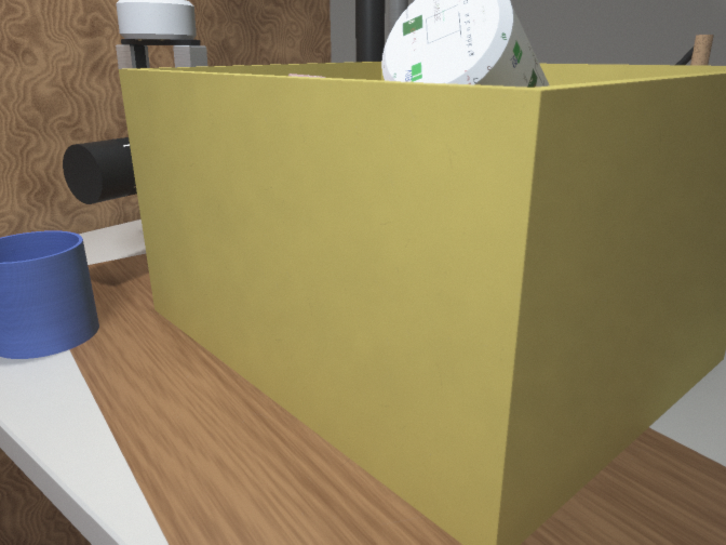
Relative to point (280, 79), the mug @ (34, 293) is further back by 14.4 centimetres.
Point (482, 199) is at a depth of 23.0 centimetres.
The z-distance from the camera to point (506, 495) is 26.7 centimetres.
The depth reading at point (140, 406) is 40.8 centimetres.
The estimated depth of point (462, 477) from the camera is 28.0 centimetres.
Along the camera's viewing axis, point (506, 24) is 32.4 centimetres out.
